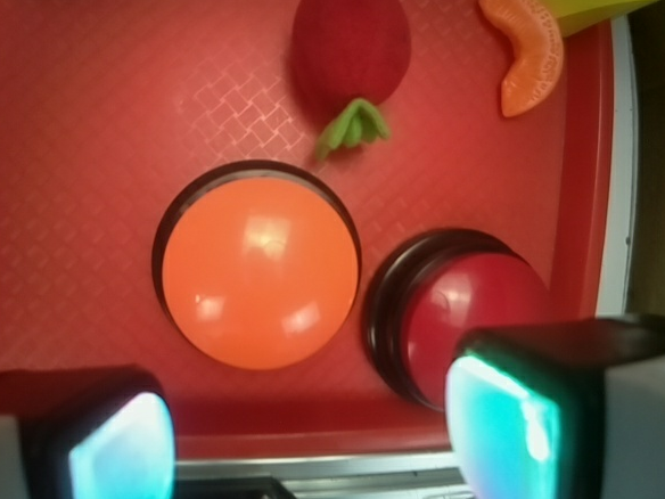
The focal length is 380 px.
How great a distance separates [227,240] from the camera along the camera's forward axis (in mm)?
130

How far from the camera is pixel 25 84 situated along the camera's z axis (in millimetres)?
139

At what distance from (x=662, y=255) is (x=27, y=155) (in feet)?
1.069

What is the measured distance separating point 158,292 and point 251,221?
4.7 cm

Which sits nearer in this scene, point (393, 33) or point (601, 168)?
point (393, 33)

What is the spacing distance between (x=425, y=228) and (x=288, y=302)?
0.265ft

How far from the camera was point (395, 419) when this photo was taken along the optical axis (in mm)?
179

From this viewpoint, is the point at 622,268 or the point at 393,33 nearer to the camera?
the point at 393,33

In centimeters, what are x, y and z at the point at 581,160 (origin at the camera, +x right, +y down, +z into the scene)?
(12.7, -4.5, 18.9)

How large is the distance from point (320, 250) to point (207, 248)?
4.0cm

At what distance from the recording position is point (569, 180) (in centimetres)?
19.3

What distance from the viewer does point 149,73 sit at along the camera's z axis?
0.492ft

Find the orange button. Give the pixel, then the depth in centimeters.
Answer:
(260,275), 13.3 centimeters

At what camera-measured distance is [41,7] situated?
0.450 feet

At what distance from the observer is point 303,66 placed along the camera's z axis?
0.139 meters

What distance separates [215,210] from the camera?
130 millimetres

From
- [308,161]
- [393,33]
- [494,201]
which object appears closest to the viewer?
[393,33]

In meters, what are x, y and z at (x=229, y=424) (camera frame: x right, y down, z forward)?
(-0.046, 0.078, 0.163)
